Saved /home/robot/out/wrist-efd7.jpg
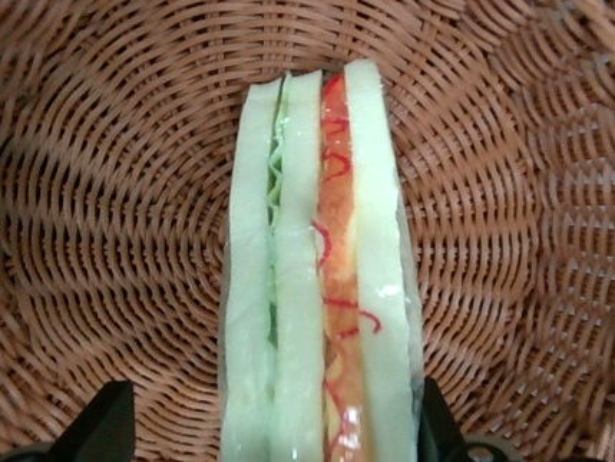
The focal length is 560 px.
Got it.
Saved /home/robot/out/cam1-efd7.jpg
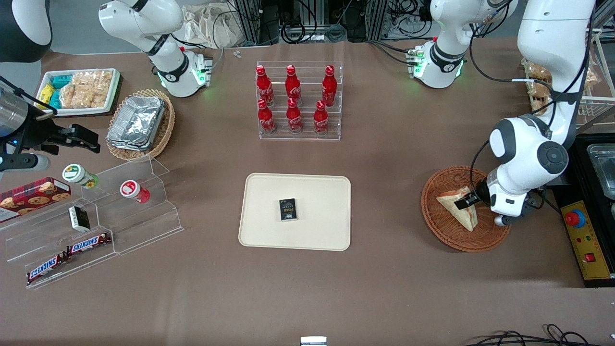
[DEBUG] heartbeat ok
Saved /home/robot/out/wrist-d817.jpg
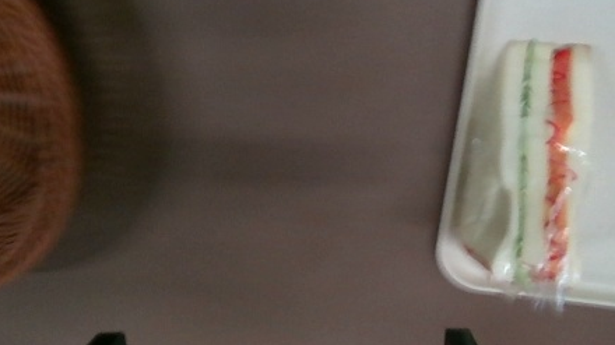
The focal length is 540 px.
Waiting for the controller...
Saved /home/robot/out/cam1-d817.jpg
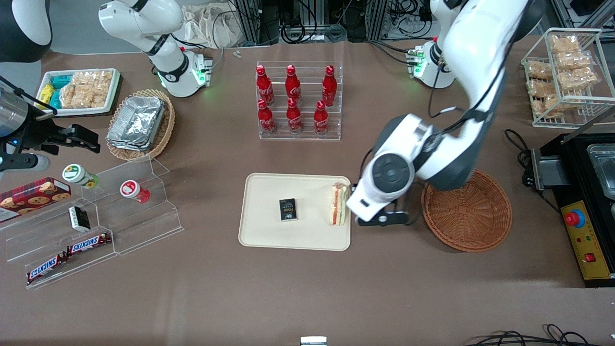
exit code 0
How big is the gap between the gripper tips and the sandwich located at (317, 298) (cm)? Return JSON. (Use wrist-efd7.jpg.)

{"value_cm": 2.2}

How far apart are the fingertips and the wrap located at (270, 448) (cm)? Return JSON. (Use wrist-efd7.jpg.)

{"value_cm": 2.8}

